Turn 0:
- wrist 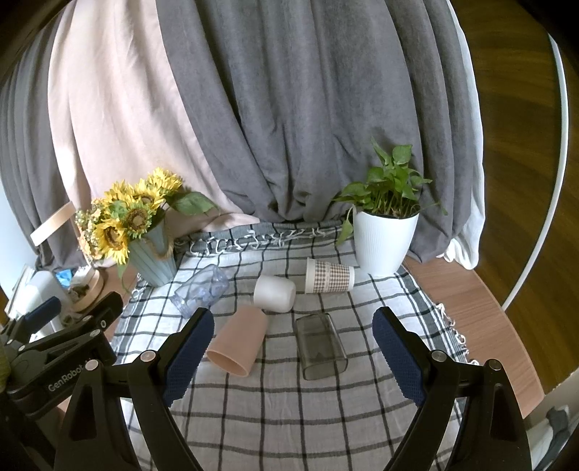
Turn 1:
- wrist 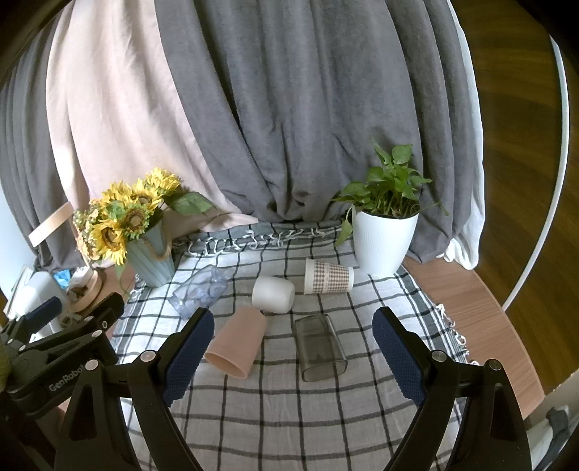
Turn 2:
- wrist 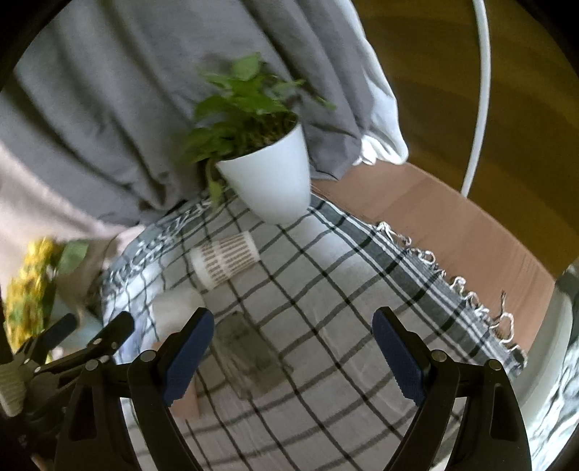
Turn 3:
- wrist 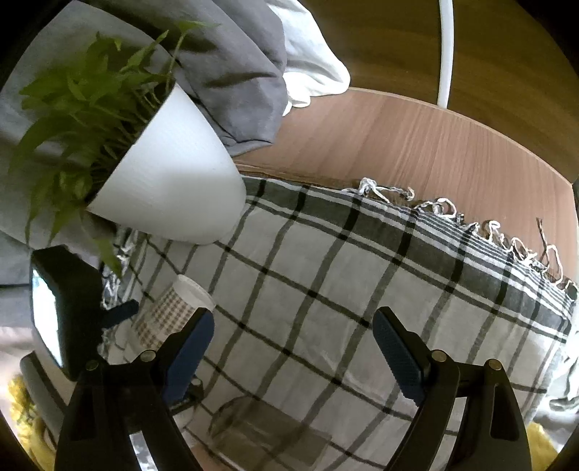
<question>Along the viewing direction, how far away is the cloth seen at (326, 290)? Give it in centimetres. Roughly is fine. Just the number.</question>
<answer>19</answer>
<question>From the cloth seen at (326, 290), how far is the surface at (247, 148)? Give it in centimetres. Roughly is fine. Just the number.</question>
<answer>22</answer>
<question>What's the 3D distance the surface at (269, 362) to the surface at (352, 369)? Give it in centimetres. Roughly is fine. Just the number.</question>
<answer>8</answer>
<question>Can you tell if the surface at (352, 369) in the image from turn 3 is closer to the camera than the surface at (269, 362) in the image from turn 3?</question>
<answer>Yes.</answer>
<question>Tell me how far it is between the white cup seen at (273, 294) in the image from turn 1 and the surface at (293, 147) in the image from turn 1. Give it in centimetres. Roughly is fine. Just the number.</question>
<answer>32</answer>
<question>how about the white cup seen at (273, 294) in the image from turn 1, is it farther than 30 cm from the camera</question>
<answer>Yes.</answer>
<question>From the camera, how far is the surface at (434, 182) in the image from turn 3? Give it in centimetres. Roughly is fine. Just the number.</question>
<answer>19</answer>
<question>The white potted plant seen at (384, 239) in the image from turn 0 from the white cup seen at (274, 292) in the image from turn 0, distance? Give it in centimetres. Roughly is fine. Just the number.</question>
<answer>23</answer>
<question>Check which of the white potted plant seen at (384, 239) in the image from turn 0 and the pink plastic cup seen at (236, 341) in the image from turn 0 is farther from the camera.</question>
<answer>white potted plant</answer>
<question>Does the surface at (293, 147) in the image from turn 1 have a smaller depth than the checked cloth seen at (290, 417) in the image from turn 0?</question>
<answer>No.</answer>
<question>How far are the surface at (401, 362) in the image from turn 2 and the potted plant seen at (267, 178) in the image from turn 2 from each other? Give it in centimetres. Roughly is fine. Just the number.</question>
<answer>27</answer>
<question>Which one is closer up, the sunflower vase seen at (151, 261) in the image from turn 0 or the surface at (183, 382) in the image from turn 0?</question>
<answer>surface at (183, 382) in the image from turn 0</answer>
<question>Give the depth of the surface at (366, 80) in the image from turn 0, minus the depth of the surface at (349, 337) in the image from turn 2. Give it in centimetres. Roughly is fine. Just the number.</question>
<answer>10</answer>
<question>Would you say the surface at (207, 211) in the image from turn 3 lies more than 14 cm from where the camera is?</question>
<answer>Yes.</answer>
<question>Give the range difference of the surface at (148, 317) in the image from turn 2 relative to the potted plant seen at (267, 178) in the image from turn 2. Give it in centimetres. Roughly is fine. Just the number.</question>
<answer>6</answer>
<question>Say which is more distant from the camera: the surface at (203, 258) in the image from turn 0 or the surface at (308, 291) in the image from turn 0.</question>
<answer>surface at (203, 258) in the image from turn 0</answer>
